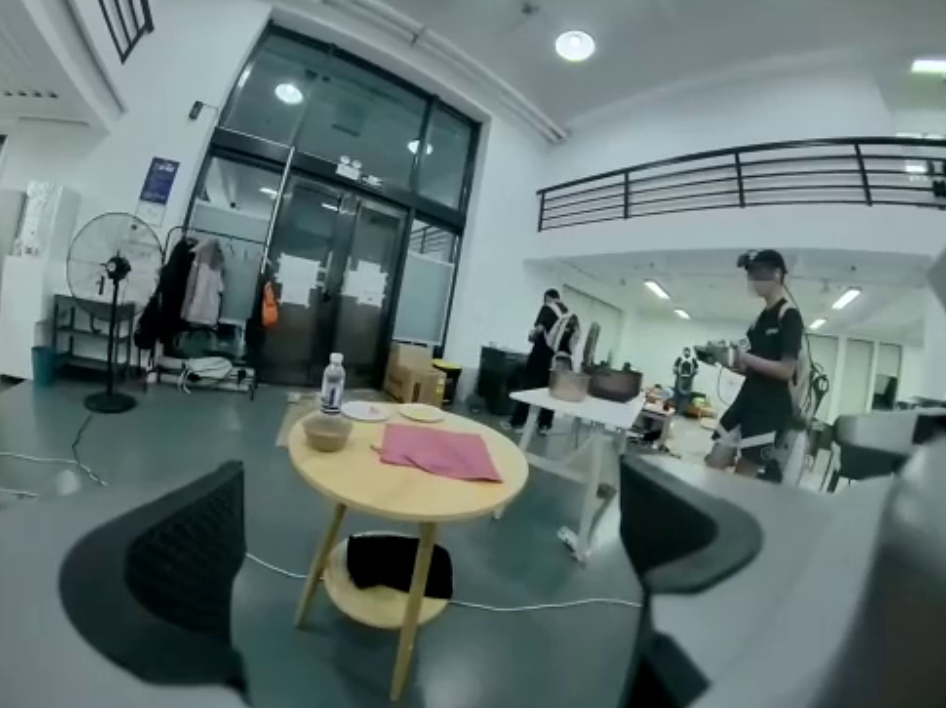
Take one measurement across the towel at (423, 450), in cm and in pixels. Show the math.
Actual size ≈ 26.0 cm
Opposite edges: (383, 444), (489, 460)
Size in the image = √((489 - 383)² + (460 - 444)²) = 107 px
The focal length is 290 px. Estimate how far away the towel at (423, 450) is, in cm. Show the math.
Depth = focal length × actual size / size in the image = 290 × 26.0 / 107 = 70.5 cm
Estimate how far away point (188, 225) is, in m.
2.480
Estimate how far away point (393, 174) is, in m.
3.804
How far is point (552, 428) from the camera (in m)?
3.379
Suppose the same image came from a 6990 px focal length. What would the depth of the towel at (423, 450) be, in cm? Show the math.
Depth = focal length × actual size / size in the image = 6990 × 26.0 / 107 = 1698.5 cm
